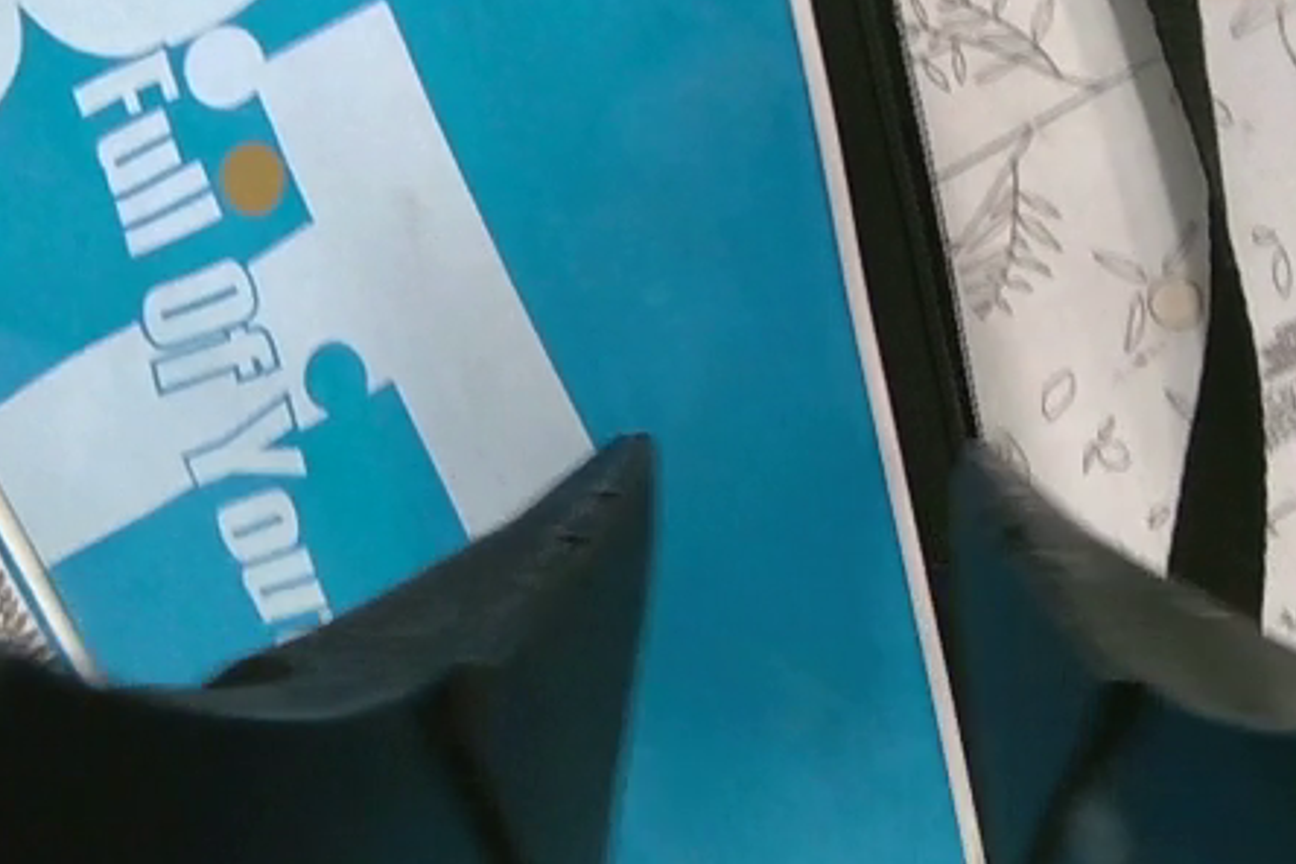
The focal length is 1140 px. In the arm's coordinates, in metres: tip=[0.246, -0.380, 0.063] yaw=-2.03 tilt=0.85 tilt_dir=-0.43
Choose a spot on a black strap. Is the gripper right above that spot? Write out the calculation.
Black strap: pixel (1212, 427)
Going straight down, the gripper lands at: (804, 446)
Error right in the image ≈ 0.069 m
Error up in the image ≈ 0.002 m
Image right, in the arm's axes = (cos(yaw), sin(yaw)) = (cos(-2.03), sin(-2.03)) = (-0.443, -0.896)
Image up, in the arm's axes = (-sin(yaw), cos(yaw)) = (0.896, -0.443)
Move = error right · image right + error up · image up = 0.069 · (-0.443, -0.896) + 0.002 · (0.896, -0.443) = (-0.029, -0.063) m
Goal = tip + move = (0.246, -0.380) + (-0.029, -0.063) = (0.217, -0.443) m
Distance to move = √((-0.029)² + (-0.063)²) = 0.069 m
Lined up (within 0.02 m)? 0.069 ≥ 0.02, so no
